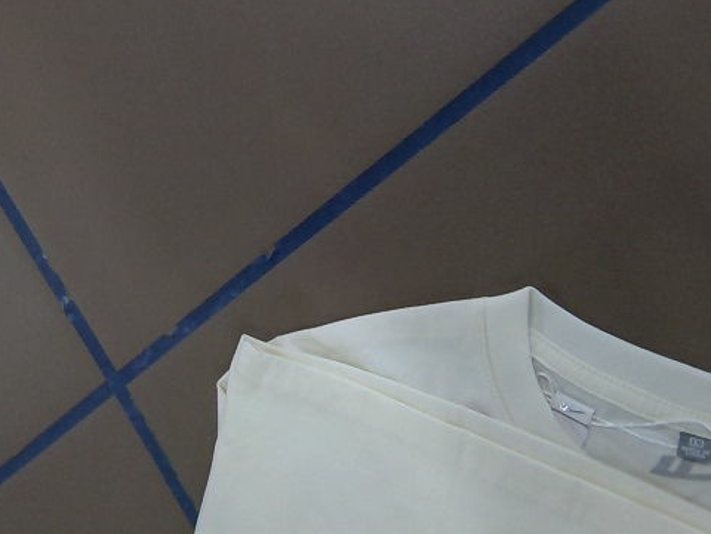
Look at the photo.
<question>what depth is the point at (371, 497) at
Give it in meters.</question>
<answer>0.359 meters</answer>
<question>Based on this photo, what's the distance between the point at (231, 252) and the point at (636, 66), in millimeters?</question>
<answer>222 millimeters</answer>
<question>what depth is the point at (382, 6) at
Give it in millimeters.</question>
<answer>337 millimeters</answer>
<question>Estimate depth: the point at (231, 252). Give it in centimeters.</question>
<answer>37.7 centimeters</answer>
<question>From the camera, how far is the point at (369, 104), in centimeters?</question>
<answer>34.3 centimeters</answer>
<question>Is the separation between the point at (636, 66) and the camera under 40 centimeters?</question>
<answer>Yes</answer>
